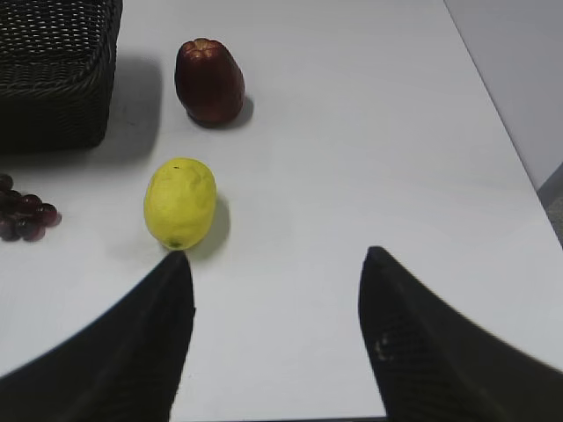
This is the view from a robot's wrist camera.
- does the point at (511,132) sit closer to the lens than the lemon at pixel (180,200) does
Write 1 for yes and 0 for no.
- 0
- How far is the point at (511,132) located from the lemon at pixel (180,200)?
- 32.5 cm.
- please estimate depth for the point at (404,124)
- 42.6 cm.
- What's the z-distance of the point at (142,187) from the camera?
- 38.0 cm.
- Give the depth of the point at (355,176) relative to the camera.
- 38.8 cm.
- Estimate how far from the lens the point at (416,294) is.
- 9.2 cm.
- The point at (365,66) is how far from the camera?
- 47.8 cm.
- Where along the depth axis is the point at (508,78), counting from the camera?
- 44.4 cm.
